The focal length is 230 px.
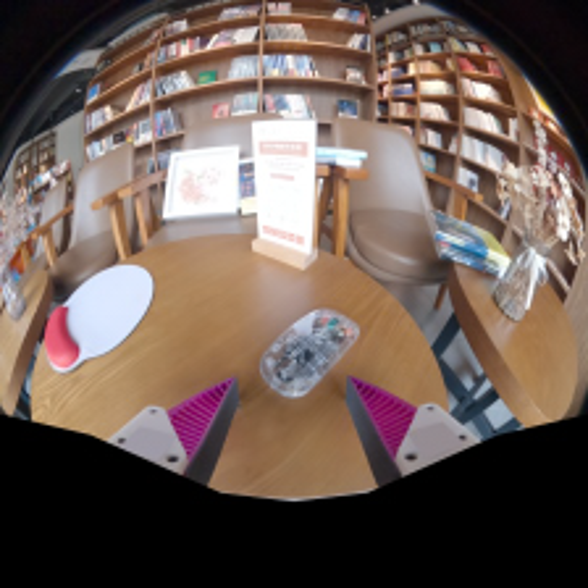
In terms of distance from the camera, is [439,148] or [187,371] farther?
[439,148]

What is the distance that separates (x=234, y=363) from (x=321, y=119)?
2068 millimetres

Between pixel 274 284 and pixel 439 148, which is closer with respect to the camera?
pixel 274 284

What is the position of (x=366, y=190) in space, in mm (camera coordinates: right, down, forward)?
(304, -435, 871)

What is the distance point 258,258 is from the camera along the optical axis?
373mm

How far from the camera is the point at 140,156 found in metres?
1.480

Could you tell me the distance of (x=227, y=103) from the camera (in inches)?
53.60

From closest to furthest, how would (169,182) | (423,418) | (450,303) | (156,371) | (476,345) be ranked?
(423,418), (156,371), (476,345), (169,182), (450,303)

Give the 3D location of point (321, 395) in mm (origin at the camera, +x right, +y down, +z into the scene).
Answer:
(26, 96, 200)

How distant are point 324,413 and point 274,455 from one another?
60mm

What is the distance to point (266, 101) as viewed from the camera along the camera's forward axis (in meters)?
1.229

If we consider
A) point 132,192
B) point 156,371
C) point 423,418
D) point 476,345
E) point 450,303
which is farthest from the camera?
point 450,303

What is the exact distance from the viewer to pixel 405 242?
2.138ft

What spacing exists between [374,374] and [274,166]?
0.294 metres

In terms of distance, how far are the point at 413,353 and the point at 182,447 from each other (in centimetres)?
24.8

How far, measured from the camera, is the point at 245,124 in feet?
2.470

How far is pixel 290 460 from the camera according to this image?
151 millimetres

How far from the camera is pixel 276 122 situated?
0.798ft

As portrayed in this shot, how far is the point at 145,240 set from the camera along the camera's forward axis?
0.685 meters

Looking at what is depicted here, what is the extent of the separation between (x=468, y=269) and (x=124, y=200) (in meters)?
1.213

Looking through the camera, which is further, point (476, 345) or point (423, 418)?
point (476, 345)

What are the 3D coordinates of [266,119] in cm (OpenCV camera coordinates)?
(-11.6, -72.4, 74.8)

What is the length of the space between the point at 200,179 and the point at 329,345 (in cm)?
82.2
